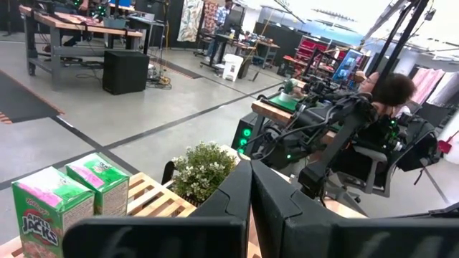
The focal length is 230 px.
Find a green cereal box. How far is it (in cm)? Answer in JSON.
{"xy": [53, 200], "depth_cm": 24.3}
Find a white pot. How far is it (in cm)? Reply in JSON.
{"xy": [285, 97], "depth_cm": 217.5}
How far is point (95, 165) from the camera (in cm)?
30.6
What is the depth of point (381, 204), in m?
2.595
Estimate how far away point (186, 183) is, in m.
0.528
